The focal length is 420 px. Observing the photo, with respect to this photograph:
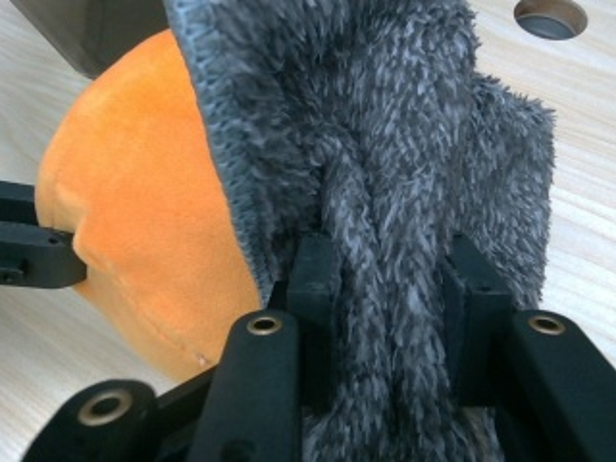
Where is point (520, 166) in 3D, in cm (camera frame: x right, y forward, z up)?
(6.6, 12.4, 2.0)

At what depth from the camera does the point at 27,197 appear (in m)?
0.150

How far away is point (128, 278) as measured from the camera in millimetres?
125

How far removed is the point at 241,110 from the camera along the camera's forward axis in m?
0.084

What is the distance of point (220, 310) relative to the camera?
105mm

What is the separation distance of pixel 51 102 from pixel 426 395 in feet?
0.995

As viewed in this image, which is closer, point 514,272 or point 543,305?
point 514,272

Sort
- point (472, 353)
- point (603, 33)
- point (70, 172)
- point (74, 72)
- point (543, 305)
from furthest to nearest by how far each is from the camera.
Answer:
point (74, 72)
point (603, 33)
point (543, 305)
point (70, 172)
point (472, 353)

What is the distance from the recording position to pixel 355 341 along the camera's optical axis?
83 mm

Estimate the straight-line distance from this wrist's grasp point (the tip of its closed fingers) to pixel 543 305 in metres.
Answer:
0.125

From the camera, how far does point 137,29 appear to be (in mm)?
271

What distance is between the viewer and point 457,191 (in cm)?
9.7

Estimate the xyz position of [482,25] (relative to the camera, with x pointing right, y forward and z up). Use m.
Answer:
(0.120, 0.276, 0.141)

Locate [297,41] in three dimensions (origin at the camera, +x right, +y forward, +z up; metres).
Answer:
(-0.002, 0.087, 0.039)

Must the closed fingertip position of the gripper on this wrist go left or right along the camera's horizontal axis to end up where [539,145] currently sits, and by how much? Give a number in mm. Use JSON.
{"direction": "right", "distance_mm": 55}

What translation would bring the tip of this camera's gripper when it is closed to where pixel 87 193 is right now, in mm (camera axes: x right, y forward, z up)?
(-84, 20, 20)

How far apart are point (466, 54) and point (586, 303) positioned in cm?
15.4

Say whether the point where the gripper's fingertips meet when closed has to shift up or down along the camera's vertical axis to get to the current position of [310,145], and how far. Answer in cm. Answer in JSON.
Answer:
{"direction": "up", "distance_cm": 2.8}

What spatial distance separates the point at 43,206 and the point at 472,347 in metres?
0.136

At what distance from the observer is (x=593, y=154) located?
223 mm

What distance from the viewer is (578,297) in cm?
18.9

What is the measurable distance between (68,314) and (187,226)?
0.144 meters

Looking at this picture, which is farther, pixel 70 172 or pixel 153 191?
pixel 70 172

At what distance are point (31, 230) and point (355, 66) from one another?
0.382 feet

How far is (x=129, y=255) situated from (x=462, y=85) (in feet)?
0.333

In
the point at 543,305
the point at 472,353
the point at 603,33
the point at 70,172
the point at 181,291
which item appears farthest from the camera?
the point at 603,33

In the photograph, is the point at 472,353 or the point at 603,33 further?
the point at 603,33
